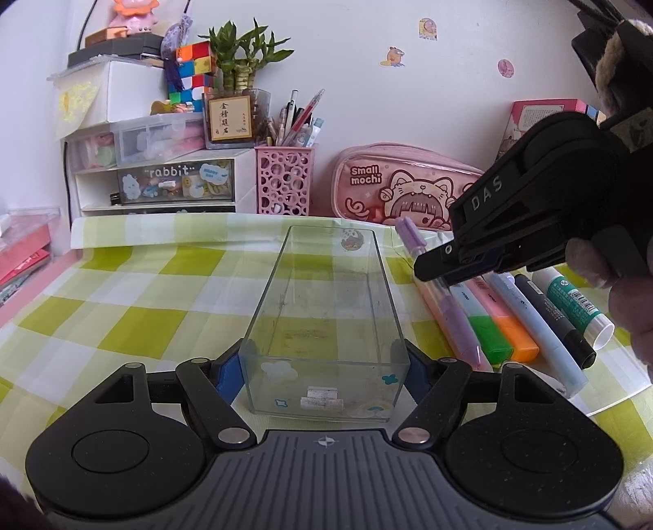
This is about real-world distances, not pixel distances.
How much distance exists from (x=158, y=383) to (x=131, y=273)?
0.769 feet

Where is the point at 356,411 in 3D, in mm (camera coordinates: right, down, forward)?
(14, 64, 132)

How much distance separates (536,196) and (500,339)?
12.6 cm

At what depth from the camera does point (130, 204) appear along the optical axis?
11.85 inches

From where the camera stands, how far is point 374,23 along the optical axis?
13.05 inches

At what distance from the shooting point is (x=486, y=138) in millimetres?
412

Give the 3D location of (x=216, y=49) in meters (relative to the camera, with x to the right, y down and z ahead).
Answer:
(-0.136, -0.279, 0.284)

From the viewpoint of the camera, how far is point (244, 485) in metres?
0.04

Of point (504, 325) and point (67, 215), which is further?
point (67, 215)

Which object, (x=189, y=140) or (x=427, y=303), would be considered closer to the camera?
(x=427, y=303)

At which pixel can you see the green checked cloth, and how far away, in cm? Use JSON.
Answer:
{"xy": [122, 294], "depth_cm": 23.1}

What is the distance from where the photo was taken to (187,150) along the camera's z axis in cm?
32.9

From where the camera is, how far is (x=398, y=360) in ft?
0.39

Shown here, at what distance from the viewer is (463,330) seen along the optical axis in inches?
6.85

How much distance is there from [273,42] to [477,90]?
31.6 cm

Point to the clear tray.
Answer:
(326, 301)

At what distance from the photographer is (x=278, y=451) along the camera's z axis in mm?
55

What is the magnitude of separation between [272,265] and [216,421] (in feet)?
0.78

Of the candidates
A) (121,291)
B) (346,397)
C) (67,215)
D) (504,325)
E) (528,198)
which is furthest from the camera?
(67,215)
